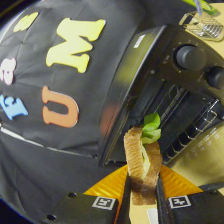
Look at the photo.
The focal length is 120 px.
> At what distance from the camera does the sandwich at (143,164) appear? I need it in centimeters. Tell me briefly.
Somewhere near 10.6 cm.
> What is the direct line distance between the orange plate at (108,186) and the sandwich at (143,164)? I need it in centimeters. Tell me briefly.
About 4.4 cm, straight-line.
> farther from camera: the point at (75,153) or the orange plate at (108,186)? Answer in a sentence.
The point at (75,153) is further.
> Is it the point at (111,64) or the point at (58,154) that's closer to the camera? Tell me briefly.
The point at (111,64), I think.
